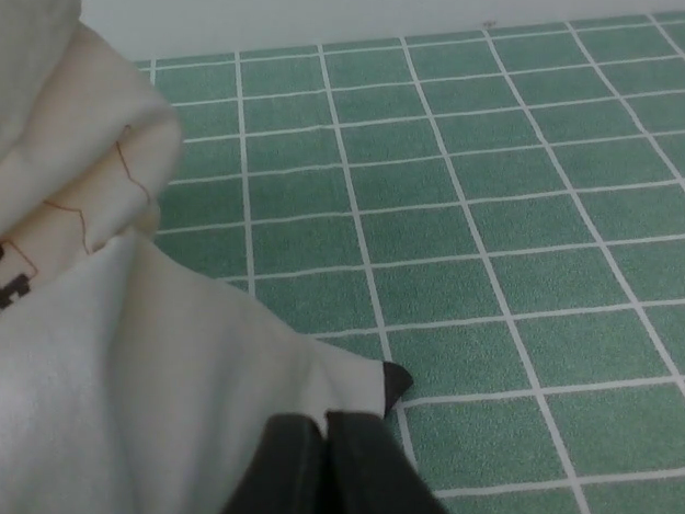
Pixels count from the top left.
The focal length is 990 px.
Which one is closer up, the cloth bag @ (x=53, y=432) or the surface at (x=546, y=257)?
the cloth bag @ (x=53, y=432)
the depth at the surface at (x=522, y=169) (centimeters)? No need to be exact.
55 centimeters
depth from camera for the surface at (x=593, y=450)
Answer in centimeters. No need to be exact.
40 centimeters
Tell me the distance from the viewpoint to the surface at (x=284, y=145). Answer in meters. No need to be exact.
0.57 meters
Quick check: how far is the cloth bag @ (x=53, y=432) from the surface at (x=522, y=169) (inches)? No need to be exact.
14 inches
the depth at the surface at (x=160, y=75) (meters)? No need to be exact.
0.63 meters
